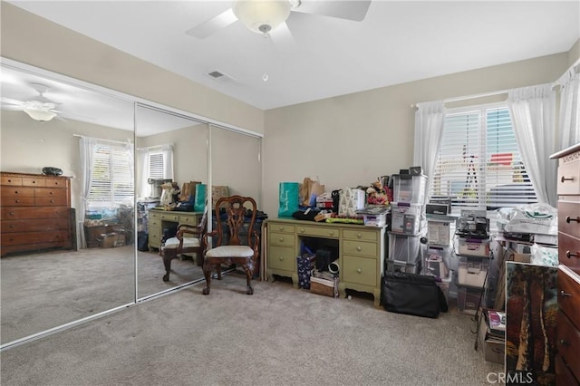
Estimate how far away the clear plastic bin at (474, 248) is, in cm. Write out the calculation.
Edge pixels: (454, 245), (490, 248)
True size: about 35.0 cm
Apparent size = sqrt((490 - 454)^2 + (248 - 245)^2) = 36 px
Focal length: about 250 px
Distance from the camera = focal length * true size / apparent size = 250 * 35.0 / 36 = 243.1 cm
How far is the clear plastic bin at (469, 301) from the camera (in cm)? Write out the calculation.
Edge pixels: (469, 287), (469, 314)
True size: about 27.2 cm
Apparent size = 314 - 287 = 27 px
Distance from the camera = focal length * true size / apparent size = 250 * 27.2 / 27 = 251.9 cm
